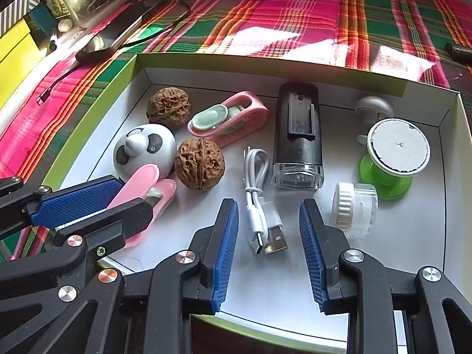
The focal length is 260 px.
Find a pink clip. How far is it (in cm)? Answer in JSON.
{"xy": [252, 118], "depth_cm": 15.8}
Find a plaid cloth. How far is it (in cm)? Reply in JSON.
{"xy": [400, 32], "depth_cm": 23.5}
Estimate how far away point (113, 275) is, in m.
0.064
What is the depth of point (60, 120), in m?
0.211
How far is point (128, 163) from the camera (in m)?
0.143
